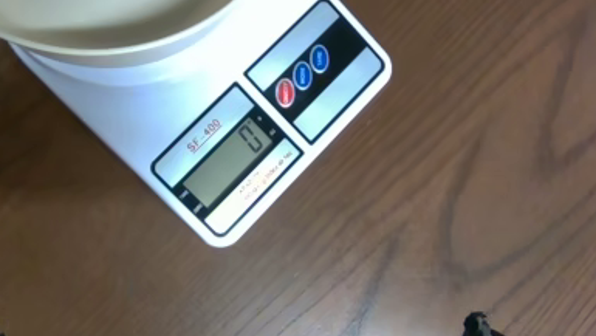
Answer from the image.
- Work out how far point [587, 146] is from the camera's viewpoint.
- That's 34.3 centimetres.
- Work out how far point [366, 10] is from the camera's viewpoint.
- That's 32.3 centimetres.
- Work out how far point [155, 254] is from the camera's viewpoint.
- That's 27.2 centimetres.
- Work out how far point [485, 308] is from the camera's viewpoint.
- That's 31.1 centimetres.
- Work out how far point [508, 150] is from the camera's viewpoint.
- That's 33.0 centimetres.
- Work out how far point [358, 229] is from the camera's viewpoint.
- That's 30.1 centimetres.
